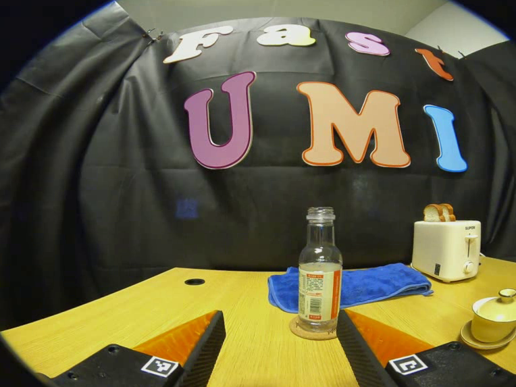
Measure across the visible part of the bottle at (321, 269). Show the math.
Actual span ≈ 5.4 cm
Edges: (298, 269), (341, 269)
Span in pixels = 341 - 298 = 43 px
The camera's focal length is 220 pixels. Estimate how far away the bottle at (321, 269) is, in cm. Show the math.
Depth = focal length * actual span / span in pixels = 220 * 5.4 / 43 = 27.6 cm
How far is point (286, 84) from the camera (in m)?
0.534
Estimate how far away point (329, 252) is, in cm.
25.8
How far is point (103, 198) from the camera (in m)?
0.518
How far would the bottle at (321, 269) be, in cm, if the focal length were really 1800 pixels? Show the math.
Depth = focal length * actual span / span in pixels = 1800 * 5.4 / 43 = 226.0 cm
